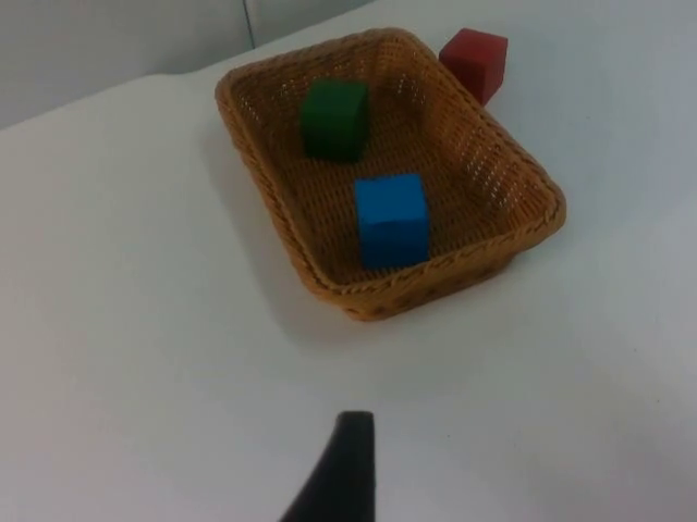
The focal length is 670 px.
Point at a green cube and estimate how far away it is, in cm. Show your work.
Position in the image: (334, 122)
Edge pixels: (334, 79), (334, 160)
Size in pixels = 160 - 79 = 81 px
True size ≈ 6.9 cm
Depth = focal length * true size / size in pixels = 670 * 6.9 / 81 = 57.1 cm
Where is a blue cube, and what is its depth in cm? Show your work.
Position in the image: (390, 203)
Edge pixels: (359, 224), (427, 218)
Size in pixels = sqrt((427 - 359)^2 + (224 - 218)^2) = 68 px
True size ≈ 4.9 cm
Depth = focal length * true size / size in pixels = 670 * 4.9 / 68 = 48.3 cm
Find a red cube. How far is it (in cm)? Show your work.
Position in the image: (475, 54)
Edge pixels: (456, 34), (503, 80)
Size in pixels = sqrt((503 - 456)^2 + (80 - 34)^2) = 66 px
True size ≈ 6.3 cm
Depth = focal length * true size / size in pixels = 670 * 6.3 / 66 = 64.0 cm
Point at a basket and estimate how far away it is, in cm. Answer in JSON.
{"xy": [494, 203], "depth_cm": 53.2}
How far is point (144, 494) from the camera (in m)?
0.420
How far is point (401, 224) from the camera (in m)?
0.477
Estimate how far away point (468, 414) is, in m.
0.440
